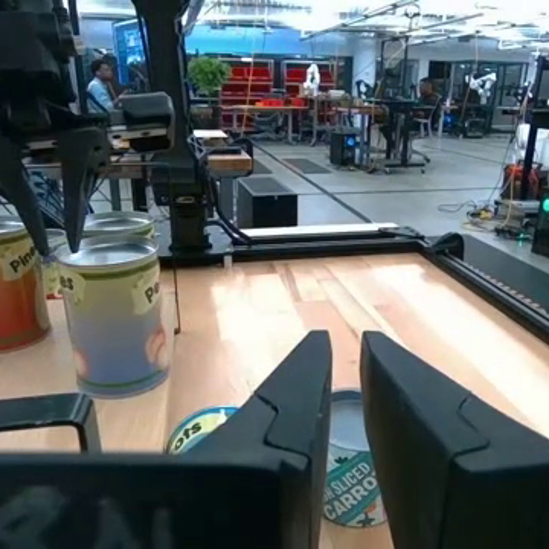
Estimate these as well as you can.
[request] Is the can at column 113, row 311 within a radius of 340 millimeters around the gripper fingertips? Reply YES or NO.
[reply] YES
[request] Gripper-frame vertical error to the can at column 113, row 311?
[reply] down by 83 millimeters
